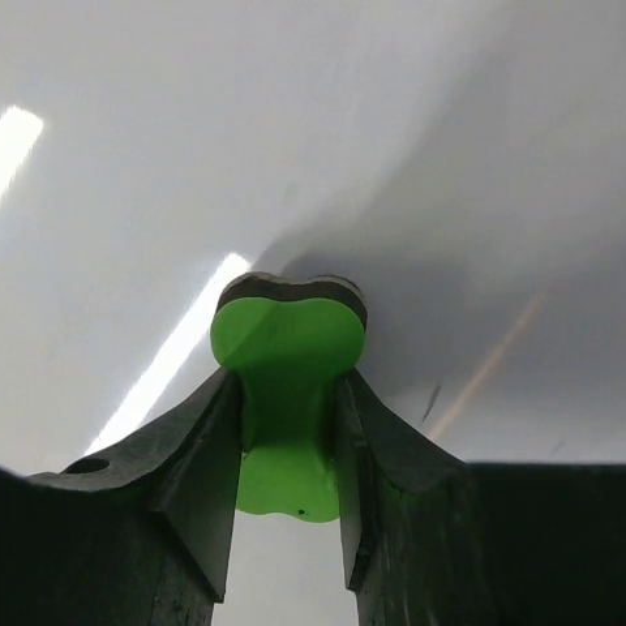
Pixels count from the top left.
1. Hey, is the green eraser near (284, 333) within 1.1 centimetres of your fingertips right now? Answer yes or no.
No
